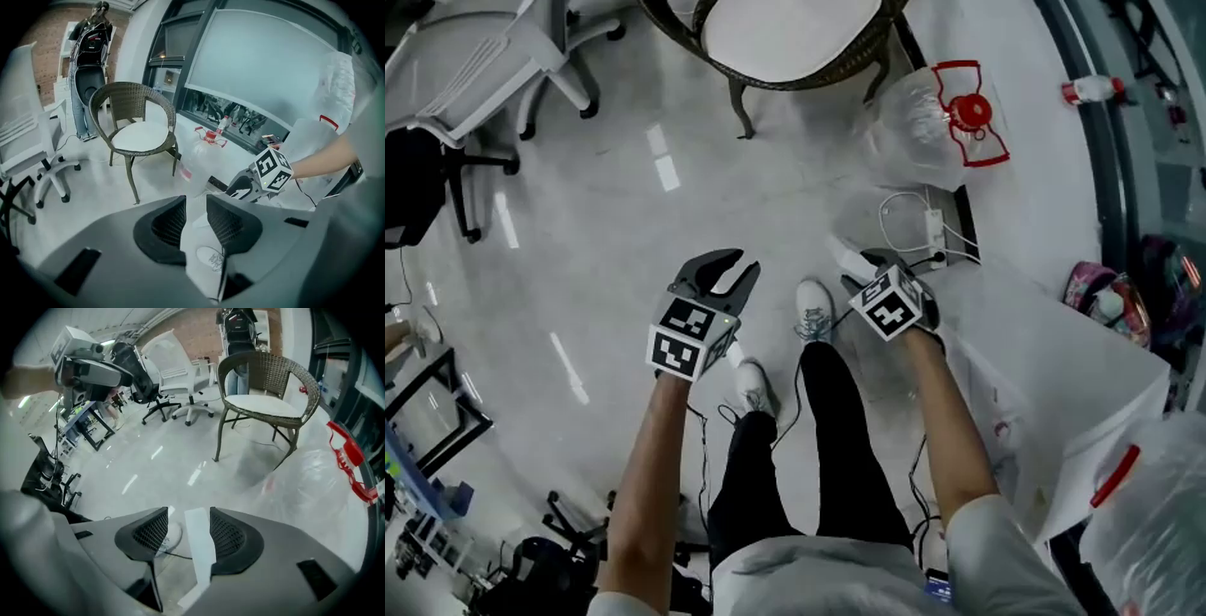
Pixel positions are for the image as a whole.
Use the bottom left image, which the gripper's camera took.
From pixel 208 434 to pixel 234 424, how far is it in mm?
266

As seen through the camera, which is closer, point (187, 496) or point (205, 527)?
point (205, 527)

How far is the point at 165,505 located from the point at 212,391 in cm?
220.9

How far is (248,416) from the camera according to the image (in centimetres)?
28.5

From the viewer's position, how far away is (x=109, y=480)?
0.77 metres

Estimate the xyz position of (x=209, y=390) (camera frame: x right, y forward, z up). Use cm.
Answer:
(40.1, 170.5, 165.0)

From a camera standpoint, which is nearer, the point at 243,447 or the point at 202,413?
the point at 243,447

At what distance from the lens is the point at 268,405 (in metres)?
0.31

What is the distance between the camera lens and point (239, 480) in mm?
559

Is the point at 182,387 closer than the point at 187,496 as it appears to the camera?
No

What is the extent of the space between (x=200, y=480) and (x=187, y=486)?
0.10 meters

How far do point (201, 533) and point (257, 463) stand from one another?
23.53 inches

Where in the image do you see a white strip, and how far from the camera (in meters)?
(199,548), 0.383 meters

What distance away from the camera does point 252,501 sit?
18.06 inches

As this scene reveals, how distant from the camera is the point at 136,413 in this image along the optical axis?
1.73m

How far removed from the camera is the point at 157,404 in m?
1.21

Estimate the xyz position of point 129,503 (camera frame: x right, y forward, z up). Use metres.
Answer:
(-0.489, 0.598, -0.305)

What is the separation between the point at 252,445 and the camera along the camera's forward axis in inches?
26.94
